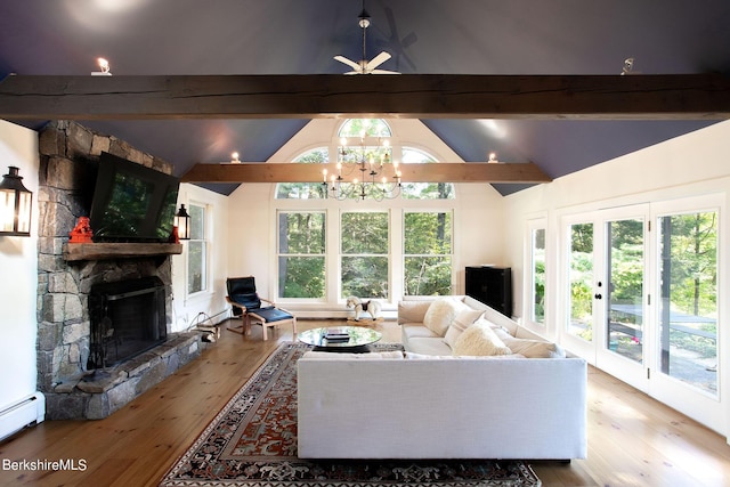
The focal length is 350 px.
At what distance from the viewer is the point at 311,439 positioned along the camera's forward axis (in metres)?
2.16

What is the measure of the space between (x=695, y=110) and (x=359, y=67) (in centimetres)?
261

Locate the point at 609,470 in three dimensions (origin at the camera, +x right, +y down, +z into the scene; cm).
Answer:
(155, 144, 220)

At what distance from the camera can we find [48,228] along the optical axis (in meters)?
2.79

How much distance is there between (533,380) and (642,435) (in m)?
1.31

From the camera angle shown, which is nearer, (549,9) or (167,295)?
(549,9)

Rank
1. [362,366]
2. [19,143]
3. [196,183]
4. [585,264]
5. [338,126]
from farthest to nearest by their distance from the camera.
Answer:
1. [338,126]
2. [196,183]
3. [585,264]
4. [19,143]
5. [362,366]

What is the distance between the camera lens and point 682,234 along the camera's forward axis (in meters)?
3.06

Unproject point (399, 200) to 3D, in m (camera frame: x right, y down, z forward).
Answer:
(0.67, -0.83, 6.62)

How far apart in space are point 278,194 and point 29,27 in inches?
182

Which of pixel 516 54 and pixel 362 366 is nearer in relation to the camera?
pixel 362 366

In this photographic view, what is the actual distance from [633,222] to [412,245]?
12.0ft

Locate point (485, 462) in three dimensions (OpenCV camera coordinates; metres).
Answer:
(0.78, 1.42, 2.25)

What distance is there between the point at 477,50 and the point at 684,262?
277 cm

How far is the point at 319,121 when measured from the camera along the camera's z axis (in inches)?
259

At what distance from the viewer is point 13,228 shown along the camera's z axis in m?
2.35

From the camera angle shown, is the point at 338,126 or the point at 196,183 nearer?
the point at 196,183

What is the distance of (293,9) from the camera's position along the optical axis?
345 cm

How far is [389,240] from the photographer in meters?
6.69

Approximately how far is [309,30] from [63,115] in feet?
8.56

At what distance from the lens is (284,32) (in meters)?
3.68

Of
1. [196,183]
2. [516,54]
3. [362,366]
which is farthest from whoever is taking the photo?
[196,183]

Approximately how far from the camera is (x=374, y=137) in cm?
657
